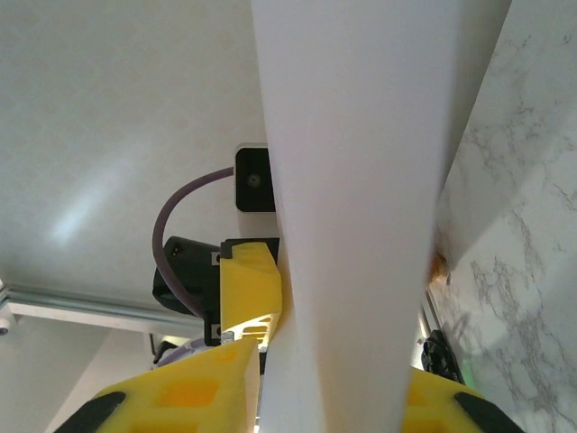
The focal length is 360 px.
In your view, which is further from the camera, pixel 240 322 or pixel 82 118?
pixel 82 118

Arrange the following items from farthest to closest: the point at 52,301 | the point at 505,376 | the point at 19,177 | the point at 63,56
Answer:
the point at 52,301 > the point at 19,177 > the point at 63,56 > the point at 505,376

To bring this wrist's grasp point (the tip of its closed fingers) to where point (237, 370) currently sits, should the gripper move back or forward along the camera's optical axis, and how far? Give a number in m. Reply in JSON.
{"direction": "back", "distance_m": 0.021}

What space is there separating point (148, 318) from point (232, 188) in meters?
0.406

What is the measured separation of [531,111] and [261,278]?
1.238 ft

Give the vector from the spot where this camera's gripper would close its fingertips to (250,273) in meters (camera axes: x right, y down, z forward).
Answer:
(-0.017, -0.012, 0.063)

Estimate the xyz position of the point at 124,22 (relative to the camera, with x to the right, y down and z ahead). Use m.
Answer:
(-0.243, -0.294, 0.523)

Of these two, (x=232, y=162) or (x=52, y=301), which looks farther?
(x=52, y=301)

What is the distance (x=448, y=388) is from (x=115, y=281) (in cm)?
87.6

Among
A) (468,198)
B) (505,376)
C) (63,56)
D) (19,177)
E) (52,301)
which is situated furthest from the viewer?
(52,301)

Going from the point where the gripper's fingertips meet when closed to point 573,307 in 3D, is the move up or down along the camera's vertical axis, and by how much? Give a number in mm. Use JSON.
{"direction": "down", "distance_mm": 35}

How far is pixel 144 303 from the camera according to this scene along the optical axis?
0.851 m

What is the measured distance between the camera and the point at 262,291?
15.0 cm

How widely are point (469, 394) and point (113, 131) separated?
67.6cm

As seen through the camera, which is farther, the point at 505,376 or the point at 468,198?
the point at 468,198

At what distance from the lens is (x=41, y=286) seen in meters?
0.845

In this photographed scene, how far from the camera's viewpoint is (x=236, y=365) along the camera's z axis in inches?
2.91

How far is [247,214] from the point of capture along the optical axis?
223mm

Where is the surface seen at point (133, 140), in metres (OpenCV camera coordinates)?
(-0.273, -0.140, 0.624)

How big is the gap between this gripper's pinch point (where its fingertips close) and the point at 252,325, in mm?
63

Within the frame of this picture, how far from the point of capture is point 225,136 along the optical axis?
0.610 metres

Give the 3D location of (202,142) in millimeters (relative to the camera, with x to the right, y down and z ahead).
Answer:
(-150, -134, 619)

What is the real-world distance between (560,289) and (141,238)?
2.293ft

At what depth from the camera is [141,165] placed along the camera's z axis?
0.650 m

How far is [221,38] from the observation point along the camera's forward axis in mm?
529

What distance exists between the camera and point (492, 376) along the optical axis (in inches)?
15.00

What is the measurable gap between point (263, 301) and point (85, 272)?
810 millimetres
